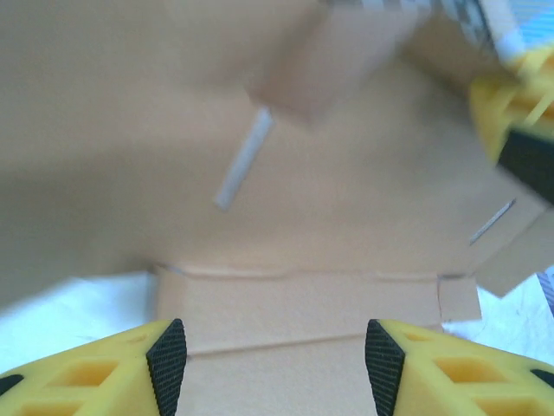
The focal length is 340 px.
The distance from the camera to the pale slit at pixel (x=244, y=160) is 175 millimeters.
As for the surface at (x=260, y=260) and the surface at (x=60, y=262), the farther away is the surface at (x=260, y=260).
Comparing the surface at (x=416, y=349) with the surface at (x=168, y=305), the nearer to the camera is the surface at (x=416, y=349).
Along the camera's viewing axis, the surface at (x=445, y=249) is 325 millimeters out.
The range from the camera to the surface at (x=421, y=268) is 342 millimeters.
